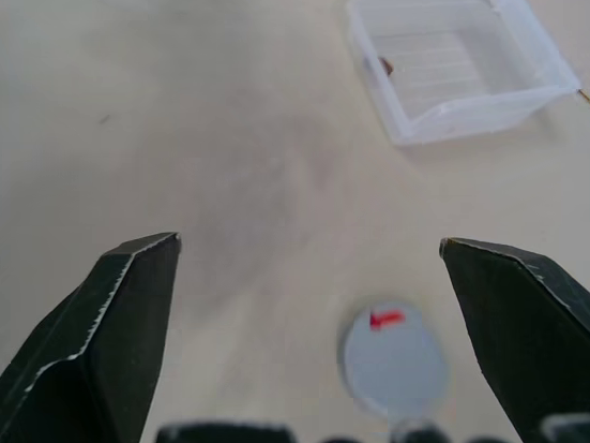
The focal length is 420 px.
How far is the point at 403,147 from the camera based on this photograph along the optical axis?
0.243 m

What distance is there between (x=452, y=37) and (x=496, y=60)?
0.110 ft

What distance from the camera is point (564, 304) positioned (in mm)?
67

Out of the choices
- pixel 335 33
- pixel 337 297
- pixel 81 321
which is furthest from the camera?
pixel 335 33

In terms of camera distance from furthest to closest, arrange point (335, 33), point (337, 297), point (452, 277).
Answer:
point (335, 33), point (337, 297), point (452, 277)

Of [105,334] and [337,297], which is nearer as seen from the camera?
[105,334]

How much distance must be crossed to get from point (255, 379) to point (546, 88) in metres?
0.214

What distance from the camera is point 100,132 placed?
0.203m

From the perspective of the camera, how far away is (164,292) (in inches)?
3.58

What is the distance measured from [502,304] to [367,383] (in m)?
0.118

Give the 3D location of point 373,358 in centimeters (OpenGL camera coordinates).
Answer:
(3.5, -6.1, -19.1)

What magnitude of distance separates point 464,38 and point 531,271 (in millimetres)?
266

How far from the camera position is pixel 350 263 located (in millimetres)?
207

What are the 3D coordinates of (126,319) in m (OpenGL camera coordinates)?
(-0.028, -0.016, -0.069)

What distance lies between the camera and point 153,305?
8.3cm

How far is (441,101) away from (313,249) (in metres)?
0.132

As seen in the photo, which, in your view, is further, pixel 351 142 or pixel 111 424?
pixel 351 142

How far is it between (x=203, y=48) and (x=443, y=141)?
0.151 metres

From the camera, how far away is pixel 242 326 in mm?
184

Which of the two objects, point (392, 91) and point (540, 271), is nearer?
point (540, 271)

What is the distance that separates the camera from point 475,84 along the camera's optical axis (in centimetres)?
27.4

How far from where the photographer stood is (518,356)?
77 mm

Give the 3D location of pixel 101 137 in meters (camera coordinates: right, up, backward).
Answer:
(-0.095, 0.041, -0.202)
